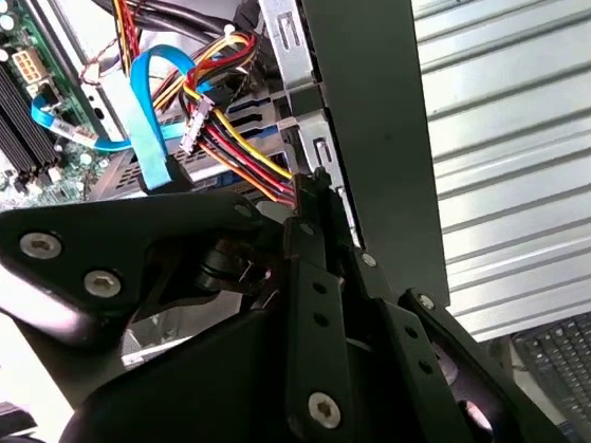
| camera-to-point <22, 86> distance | 28.4 cm. |
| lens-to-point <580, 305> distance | 48.9 cm. |
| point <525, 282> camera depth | 46.2 cm. |
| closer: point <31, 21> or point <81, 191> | Point <31, 21>. |
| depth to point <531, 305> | 48.0 cm. |
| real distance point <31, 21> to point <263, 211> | 24.8 cm. |
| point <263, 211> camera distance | 13.2 cm. |
